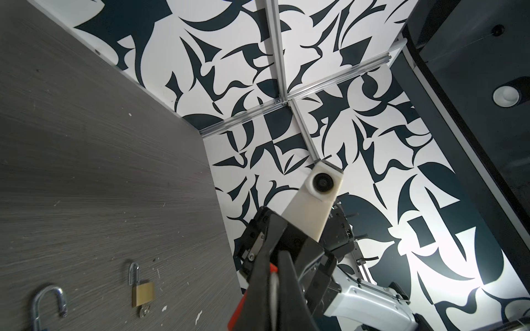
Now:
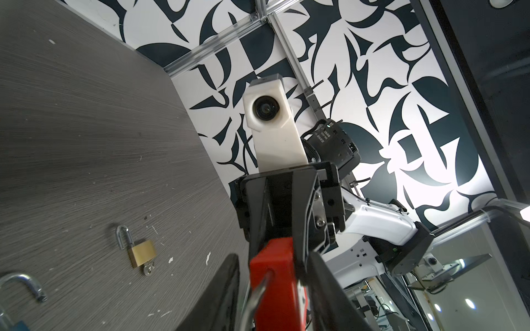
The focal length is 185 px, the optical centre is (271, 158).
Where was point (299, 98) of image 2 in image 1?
[309, 167]
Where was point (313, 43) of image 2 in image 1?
[324, 124]
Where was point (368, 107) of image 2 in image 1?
[375, 183]
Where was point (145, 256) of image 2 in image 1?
[144, 297]
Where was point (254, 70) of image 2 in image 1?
[272, 140]
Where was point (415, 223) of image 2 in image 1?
[415, 315]
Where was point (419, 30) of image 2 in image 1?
[420, 122]
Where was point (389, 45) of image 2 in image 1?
[393, 131]
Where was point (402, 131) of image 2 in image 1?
[412, 211]
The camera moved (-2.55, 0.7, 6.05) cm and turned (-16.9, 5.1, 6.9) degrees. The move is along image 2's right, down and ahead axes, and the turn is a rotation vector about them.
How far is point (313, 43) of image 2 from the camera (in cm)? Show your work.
Same point in image 1: (324, 124)
Lens distortion: small, but non-square pixels can throw off triangulation
Estimated depth ≈ 72.0 cm
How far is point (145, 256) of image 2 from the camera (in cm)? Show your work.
Same point in image 1: (144, 297)
Lens distortion: small, but non-square pixels can throw off triangulation
Estimated depth ≈ 27.5 cm
